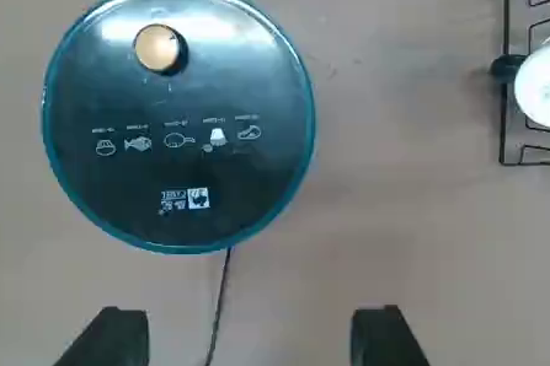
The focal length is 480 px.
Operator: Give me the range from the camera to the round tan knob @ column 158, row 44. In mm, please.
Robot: 333
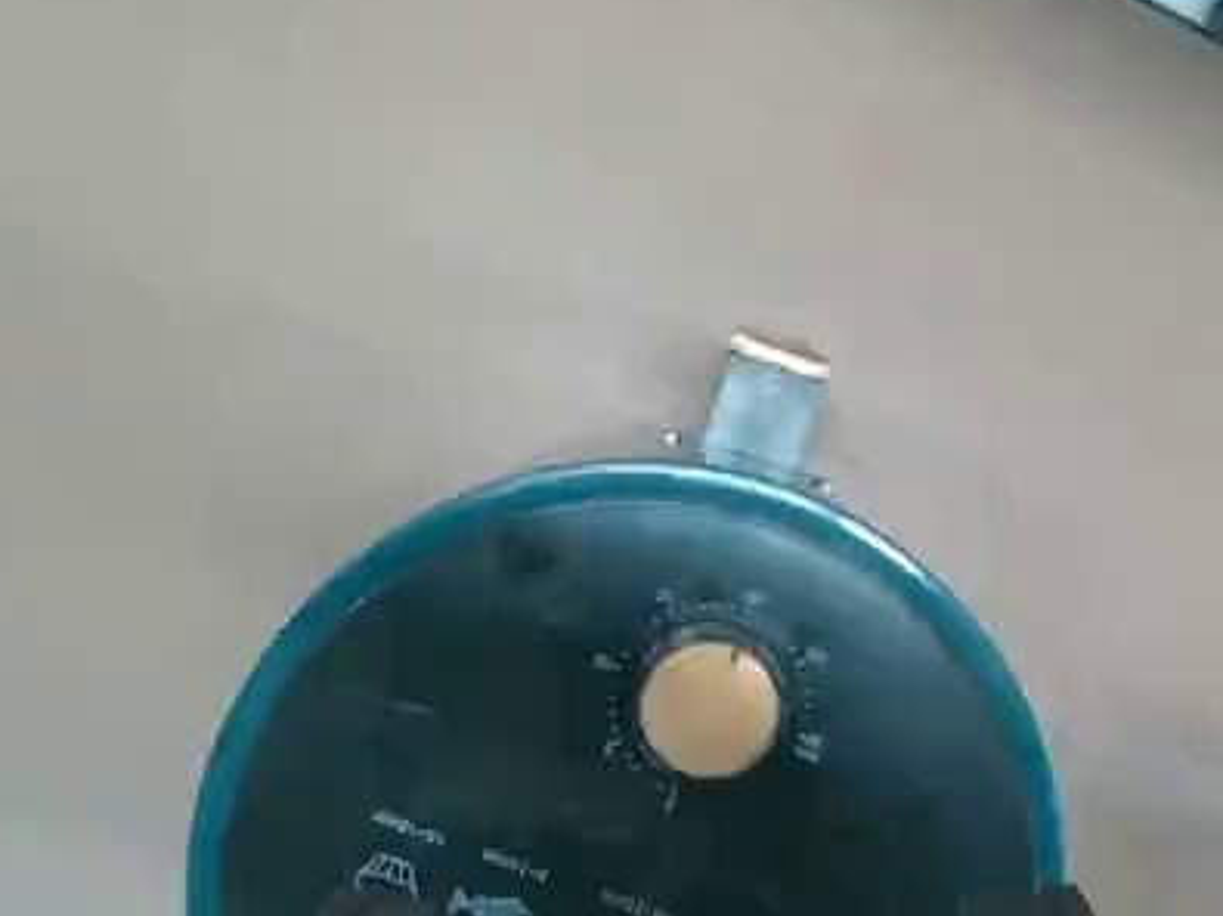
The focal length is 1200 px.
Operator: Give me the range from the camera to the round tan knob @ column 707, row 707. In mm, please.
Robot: 264
